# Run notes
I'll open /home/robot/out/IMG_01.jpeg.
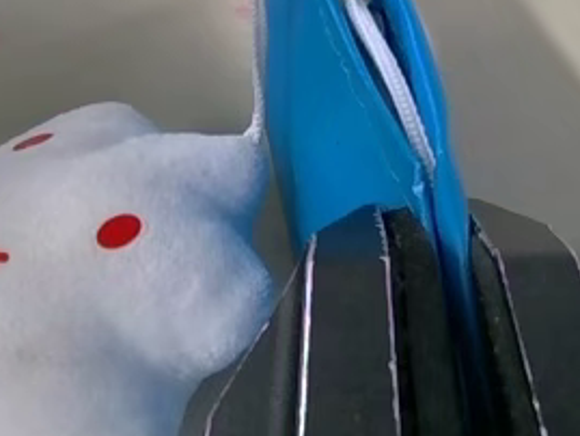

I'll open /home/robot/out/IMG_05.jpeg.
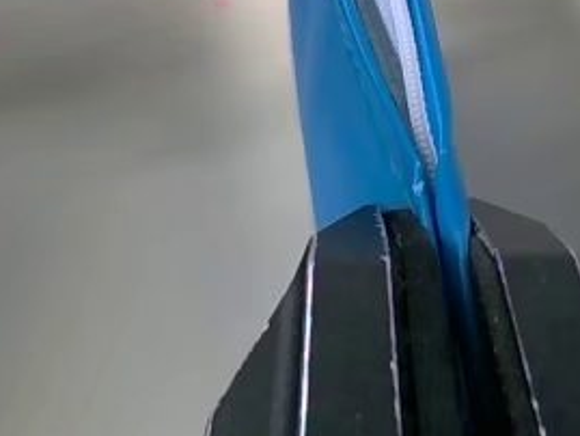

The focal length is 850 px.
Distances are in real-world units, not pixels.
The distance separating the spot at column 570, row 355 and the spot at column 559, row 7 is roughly 19 cm.
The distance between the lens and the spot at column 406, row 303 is 7 cm.
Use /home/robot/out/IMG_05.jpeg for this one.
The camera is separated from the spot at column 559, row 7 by 23 cm.
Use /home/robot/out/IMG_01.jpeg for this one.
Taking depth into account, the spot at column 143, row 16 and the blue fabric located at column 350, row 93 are 16 cm apart.
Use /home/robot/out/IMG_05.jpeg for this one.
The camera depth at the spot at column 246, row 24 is 26 cm.
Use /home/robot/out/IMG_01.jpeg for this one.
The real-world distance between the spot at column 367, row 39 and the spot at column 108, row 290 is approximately 6 cm.
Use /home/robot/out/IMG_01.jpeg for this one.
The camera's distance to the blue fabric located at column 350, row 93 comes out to 12 cm.
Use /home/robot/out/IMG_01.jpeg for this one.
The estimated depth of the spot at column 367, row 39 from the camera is 11 cm.
